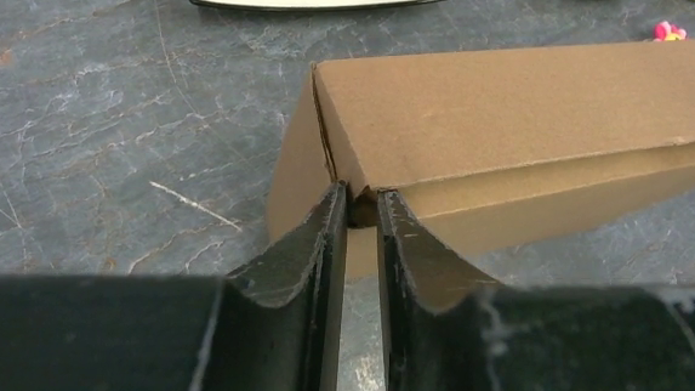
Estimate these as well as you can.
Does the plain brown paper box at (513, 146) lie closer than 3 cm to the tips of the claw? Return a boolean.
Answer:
false
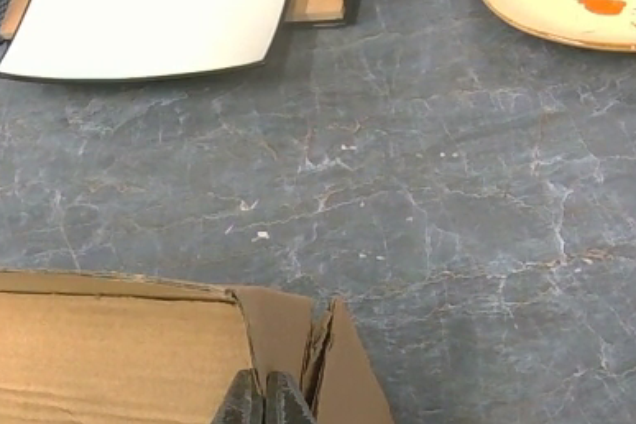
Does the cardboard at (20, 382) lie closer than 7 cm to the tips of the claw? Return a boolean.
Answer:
false
